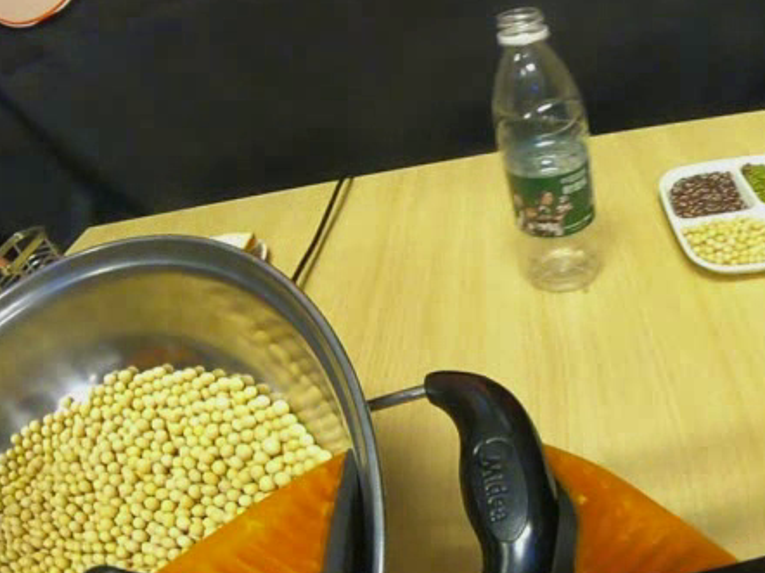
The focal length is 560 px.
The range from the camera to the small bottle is 13.3 inches.
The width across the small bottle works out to 2.3 inches.
